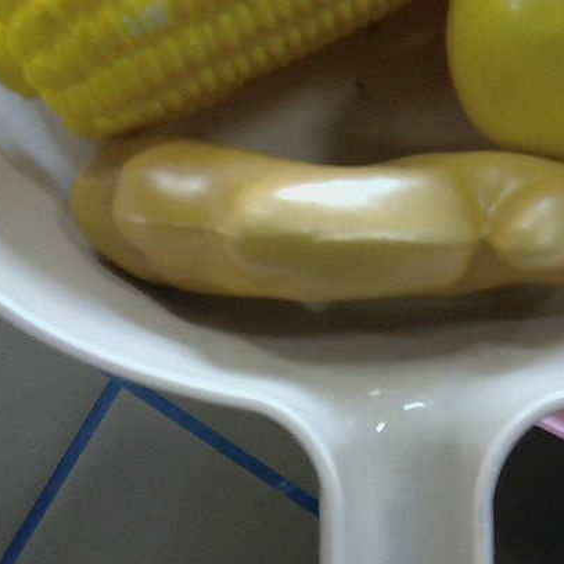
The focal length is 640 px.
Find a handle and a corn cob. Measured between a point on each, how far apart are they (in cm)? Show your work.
Handle: pixel (408, 485), depth: about 11.7 cm
Corn cob: pixel (118, 65), depth: about 12.6 cm
Difference across the image: about 9.7 cm
Depth difference = 12.6 - 11.7 = 0.9 cm
Distance = sqrt(difference across the image^2 + depth difference^2) = sqrt(9.7^2 + 0.9^2) = 9.7 cm
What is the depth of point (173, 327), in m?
0.136
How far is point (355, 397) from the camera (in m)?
0.130
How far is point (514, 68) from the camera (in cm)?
12.5
